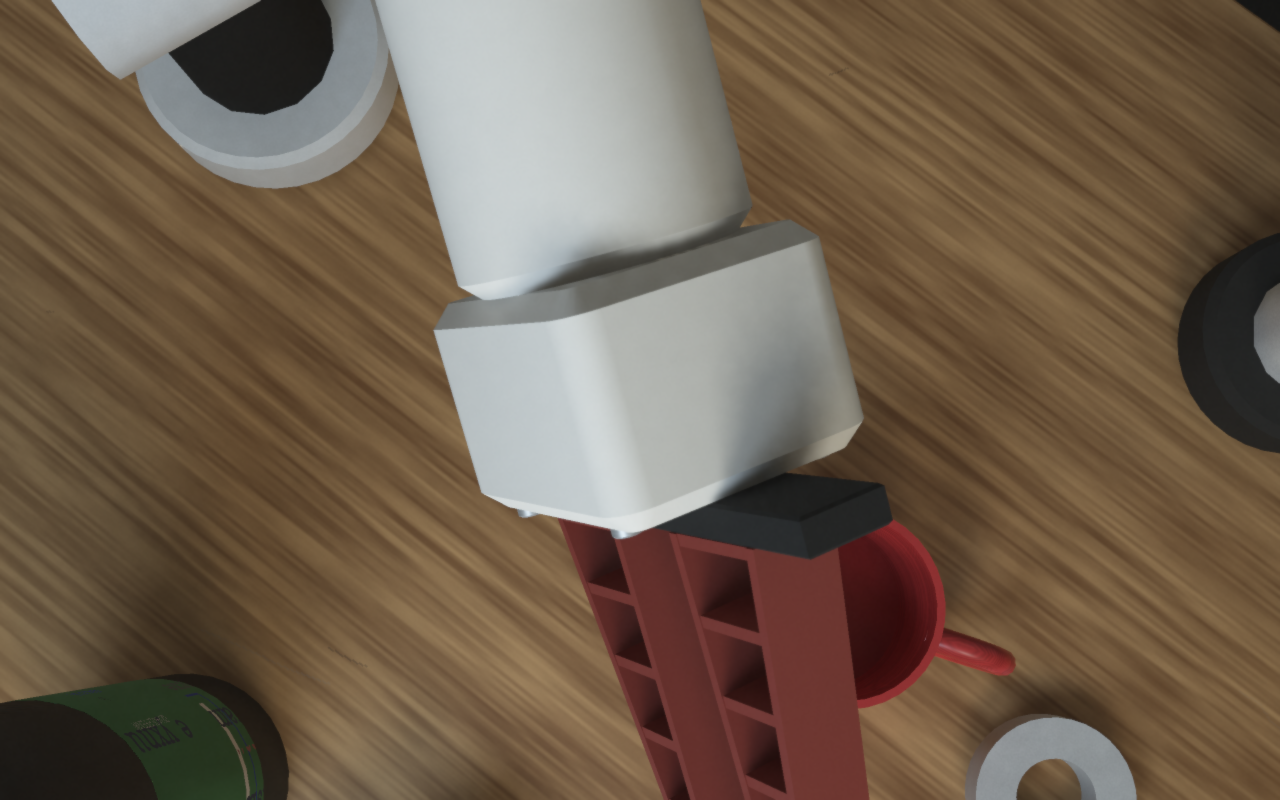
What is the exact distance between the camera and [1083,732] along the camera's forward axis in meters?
0.565

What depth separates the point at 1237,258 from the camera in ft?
1.900

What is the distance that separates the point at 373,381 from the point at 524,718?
15.6 centimetres

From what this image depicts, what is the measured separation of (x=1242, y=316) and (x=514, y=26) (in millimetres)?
462

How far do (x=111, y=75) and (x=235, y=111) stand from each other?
3.15 inches

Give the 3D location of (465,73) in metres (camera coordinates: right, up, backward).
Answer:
(-0.024, 0.045, -0.196)

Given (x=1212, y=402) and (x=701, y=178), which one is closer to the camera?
(x=701, y=178)

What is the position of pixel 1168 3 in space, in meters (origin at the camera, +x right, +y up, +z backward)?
(0.235, 0.177, -0.628)

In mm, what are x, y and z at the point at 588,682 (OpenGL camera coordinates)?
(-21, -117, -586)

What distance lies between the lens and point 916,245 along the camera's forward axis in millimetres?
612

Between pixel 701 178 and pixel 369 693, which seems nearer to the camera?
pixel 701 178

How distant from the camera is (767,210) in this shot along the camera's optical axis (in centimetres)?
61.4

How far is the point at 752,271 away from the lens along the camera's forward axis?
0.661 feet

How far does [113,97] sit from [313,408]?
0.166 metres

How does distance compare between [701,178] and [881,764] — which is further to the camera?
[881,764]

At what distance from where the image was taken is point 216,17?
474 mm

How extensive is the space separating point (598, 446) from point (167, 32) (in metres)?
0.333

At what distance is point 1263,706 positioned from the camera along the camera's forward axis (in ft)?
1.921

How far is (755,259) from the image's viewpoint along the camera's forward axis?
0.202m

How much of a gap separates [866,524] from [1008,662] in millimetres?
363

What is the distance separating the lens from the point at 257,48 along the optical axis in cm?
52.4
